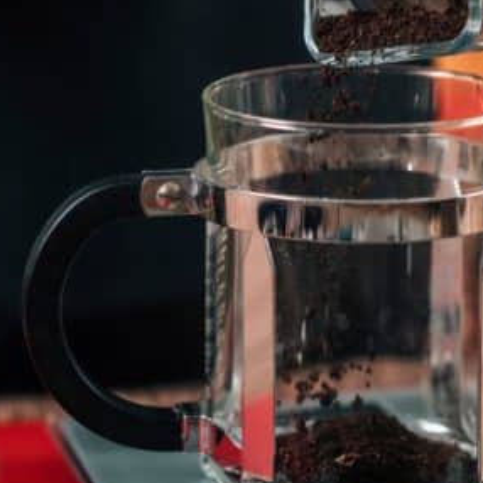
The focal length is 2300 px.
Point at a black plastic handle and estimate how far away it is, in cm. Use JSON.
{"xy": [53, 320], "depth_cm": 67.2}
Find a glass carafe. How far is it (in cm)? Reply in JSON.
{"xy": [333, 299], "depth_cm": 68.6}
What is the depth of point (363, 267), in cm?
68.3
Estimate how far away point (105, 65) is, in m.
0.961
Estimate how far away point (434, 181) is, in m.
0.697
